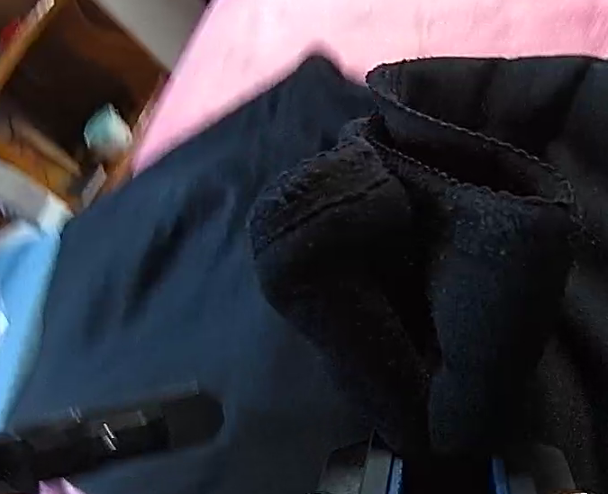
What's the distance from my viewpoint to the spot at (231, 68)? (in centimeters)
43.9 centimeters
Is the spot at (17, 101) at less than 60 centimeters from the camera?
no
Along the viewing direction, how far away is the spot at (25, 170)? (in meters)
1.210 meters
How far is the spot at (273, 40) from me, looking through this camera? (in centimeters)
42.0 centimeters
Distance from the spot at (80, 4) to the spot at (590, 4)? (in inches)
57.6 inches
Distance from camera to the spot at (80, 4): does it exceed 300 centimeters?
no
